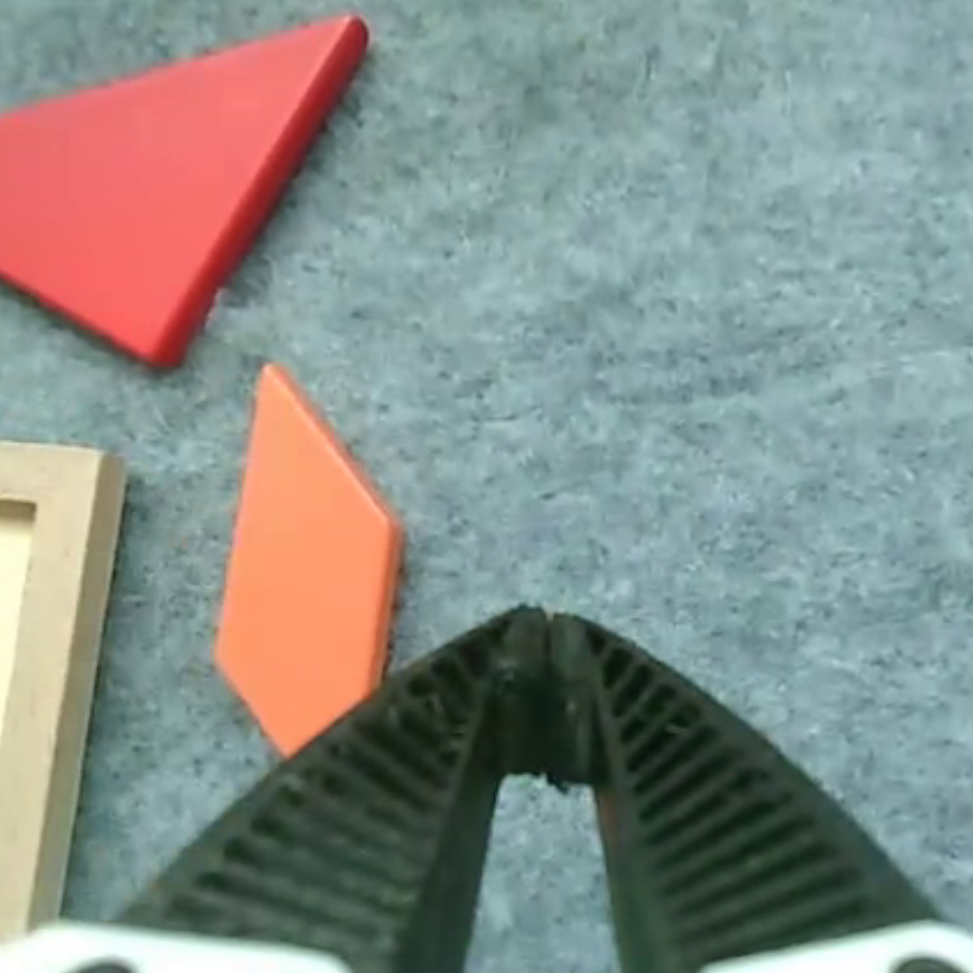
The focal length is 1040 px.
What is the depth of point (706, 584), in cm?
17.1
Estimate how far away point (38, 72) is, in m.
0.189
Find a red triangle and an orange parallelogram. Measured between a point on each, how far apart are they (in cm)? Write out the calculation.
Red triangle: pixel (130, 176), depth ≈ 17.8 cm
Orange parallelogram: pixel (310, 556), depth ≈ 17.2 cm
Gap across the image ≈ 7.2 cm
Depth gap = 17.8 - 17.2 = 0.6 cm
Straight-line distance = √(gap across the image² + depth gap²) = √(7.2² + 0.6²) = 7.2 cm
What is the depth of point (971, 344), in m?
0.175
